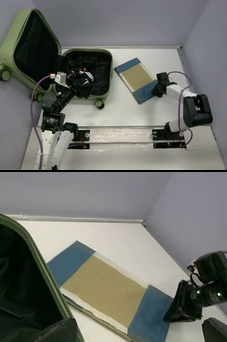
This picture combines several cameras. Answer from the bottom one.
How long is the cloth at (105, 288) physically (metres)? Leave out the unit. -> 0.372
